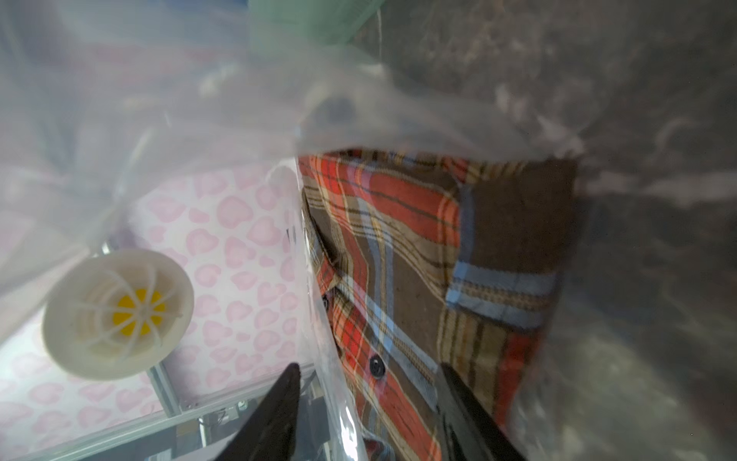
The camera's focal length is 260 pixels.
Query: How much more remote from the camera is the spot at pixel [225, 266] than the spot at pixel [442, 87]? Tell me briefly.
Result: 47.1 centimetres, approximately.
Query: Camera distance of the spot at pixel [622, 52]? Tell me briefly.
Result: Around 7.3 centimetres.
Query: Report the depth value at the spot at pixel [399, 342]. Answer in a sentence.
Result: That's 16.7 centimetres.
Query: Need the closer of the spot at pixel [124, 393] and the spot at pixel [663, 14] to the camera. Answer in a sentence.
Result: The nearer one is the spot at pixel [663, 14].
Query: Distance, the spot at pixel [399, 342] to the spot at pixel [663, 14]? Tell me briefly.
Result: ~16.4 centimetres
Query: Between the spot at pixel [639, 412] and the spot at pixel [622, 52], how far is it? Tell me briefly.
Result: Looks like 10.0 centimetres.
